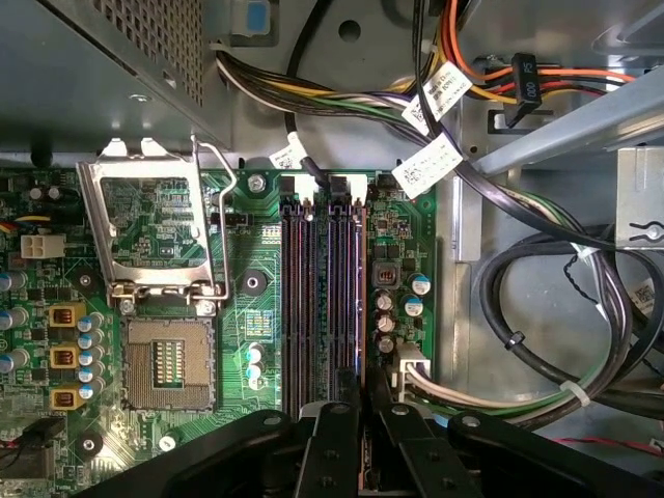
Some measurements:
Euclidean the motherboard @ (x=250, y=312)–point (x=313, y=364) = 36 millimetres
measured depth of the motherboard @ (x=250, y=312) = 182 millimetres
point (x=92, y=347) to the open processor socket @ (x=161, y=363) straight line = 30 millimetres
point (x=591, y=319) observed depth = 195 millimetres
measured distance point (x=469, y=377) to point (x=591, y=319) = 65 millimetres
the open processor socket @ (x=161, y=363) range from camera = 182 millimetres
